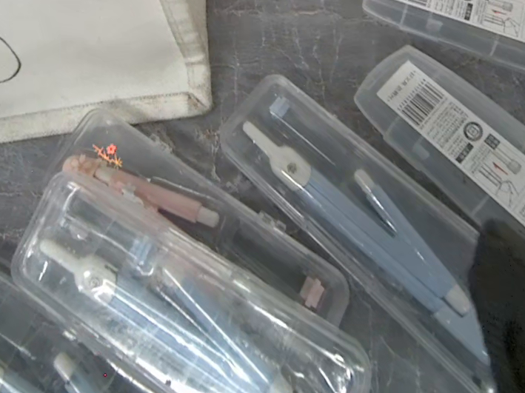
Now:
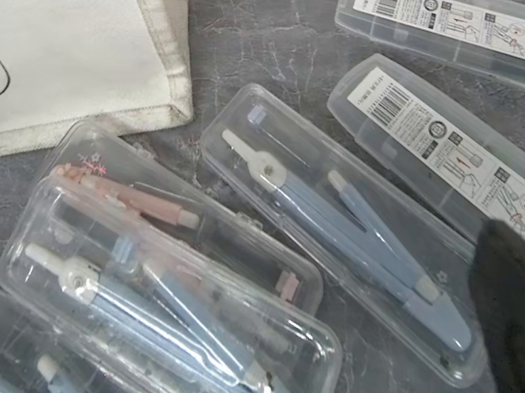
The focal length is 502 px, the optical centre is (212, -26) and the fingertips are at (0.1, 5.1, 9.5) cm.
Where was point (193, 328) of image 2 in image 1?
[214, 337]
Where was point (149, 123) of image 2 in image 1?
[165, 111]
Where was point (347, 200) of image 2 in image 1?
[374, 202]
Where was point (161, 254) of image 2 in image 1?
[181, 259]
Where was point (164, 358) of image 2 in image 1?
[185, 365]
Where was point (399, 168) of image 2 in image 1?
[430, 170]
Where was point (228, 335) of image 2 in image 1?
[250, 346]
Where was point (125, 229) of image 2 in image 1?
[143, 230]
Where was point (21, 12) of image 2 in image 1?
[32, 0]
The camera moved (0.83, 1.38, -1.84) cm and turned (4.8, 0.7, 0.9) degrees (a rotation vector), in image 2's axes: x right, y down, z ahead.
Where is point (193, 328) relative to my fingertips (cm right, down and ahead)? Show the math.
In image 1: (214, 337)
Lens distortion: small
Without the rotation = (214, 337) rotated by (-4.8, -0.7, -0.9) degrees = (214, 405)
Parallax in y = 405 - 328 = 77 px
Pixels from centre = 405 - (-26) = 431 px
Depth = (focal length × move down - pixels from centre × move ahead) / parallax = (502 × 1.38 - 431 × (-1.84)) / 77 = (692.76 - (-793.04)) / 77 = 1485.8 / 77 = 19.3 cm
Right of the camera ≈ -0.8 cm
Down from the camera ≈ 12.7 cm
From the fingertips = (right, down, depth) - fingertips = (-0.8, 12.7, 19.3) - (0.1, 5.1, 9.5) = (-0.9, 7.6, 9.8) cm
If I closed now, would that point be between the fingertips? no
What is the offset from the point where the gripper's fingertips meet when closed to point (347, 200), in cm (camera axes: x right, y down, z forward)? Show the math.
In image 1: (374, 202)
Lens distortion: small
Without the rotation = (374, 202) rotated by (-4.8, -0.7, -0.9) degrees = (378, 251)
Parallax in y = 251 - 200 = 51 px
Pixels from centre = 251 - (-26) = 277 px
Depth = (focal length × move down - pixels from centre × move ahead) / parallax = (502 × 1.38 - 277 × (-1.84)) / 51 = (692.76 - (-509.68)) / 51 = 1202.44 / 51 = 23.6 cm
Right of the camera ≈ 6.3 cm
Down from the camera ≈ 9.9 cm
From the fingertips = (right, down, depth) - fingertips = (6.3, 9.9, 23.6) - (0.1, 5.1, 9.5) = (6.2, 4.8, 14.1) cm
If I closed now, would that point be between the fingertips? no
